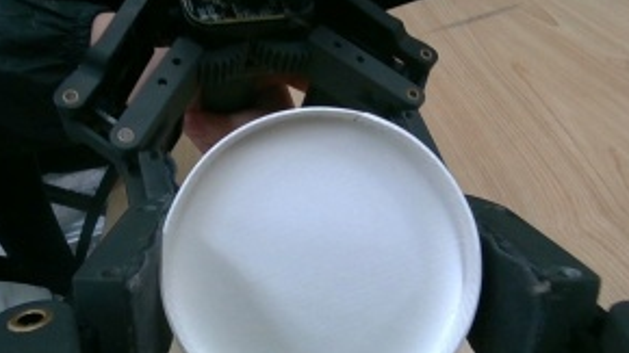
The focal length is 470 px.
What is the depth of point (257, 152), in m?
0.08
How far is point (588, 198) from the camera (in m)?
0.27
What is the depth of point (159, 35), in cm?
17.3
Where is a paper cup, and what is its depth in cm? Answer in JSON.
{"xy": [322, 263], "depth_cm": 7.9}
